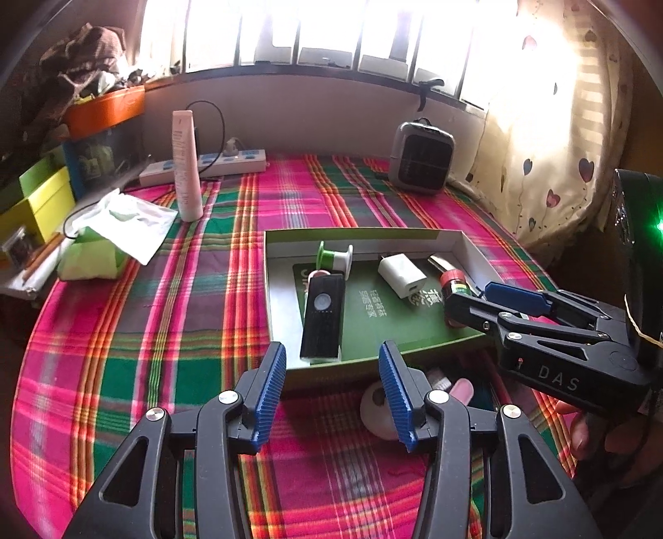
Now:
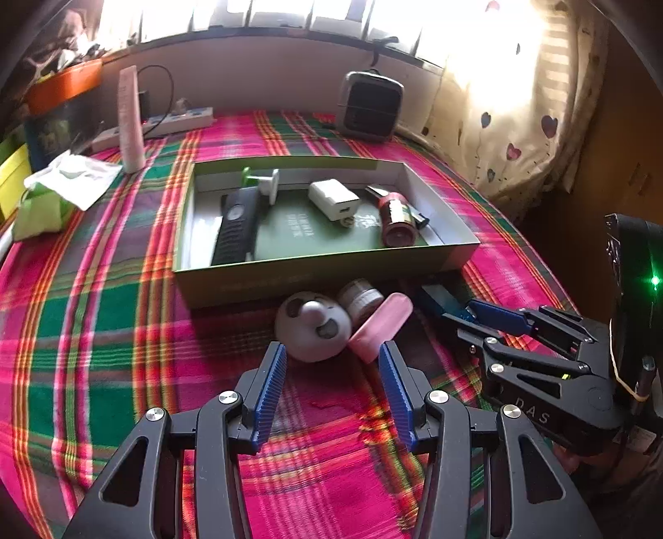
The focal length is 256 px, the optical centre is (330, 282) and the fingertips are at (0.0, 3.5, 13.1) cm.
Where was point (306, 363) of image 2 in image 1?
[387, 441]
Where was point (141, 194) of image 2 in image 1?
[205, 252]
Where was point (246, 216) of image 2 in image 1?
[333, 306]
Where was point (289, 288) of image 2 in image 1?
[373, 375]
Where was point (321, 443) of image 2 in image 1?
[395, 501]
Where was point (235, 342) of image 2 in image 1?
[325, 423]
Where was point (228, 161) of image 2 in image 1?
[299, 230]
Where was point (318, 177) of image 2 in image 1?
[386, 249]
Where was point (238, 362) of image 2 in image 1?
[328, 441]
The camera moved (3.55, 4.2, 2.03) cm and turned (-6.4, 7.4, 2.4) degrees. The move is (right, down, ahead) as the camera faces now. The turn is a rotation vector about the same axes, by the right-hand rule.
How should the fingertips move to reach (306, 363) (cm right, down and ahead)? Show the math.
In image 1: (387, 441)
Lens distortion: too large to triangulate
Depth by eye: about 14.1 cm
Right of the camera: about -1.4 cm
Down from the camera: about 4.7 cm
From the fingertips = (right, down, depth) - fingertips = (-1.4, 4.7, 14.1) - (0.0, 3.5, 13.1) = (-1.4, 1.2, 1.0) cm
Between the fingers? maybe
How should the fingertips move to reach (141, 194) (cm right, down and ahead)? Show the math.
In image 1: (205, 252)
Lens distortion: too large to triangulate
Depth by eye: about 21.0 cm
Right of the camera: about -20.6 cm
Down from the camera: about -9.5 cm
From the fingertips = (right, down, depth) - fingertips = (-20.6, -9.5, 21.0) - (0.0, 3.5, 13.1) = (-20.6, -13.0, 7.9) cm
Between the fingers? no
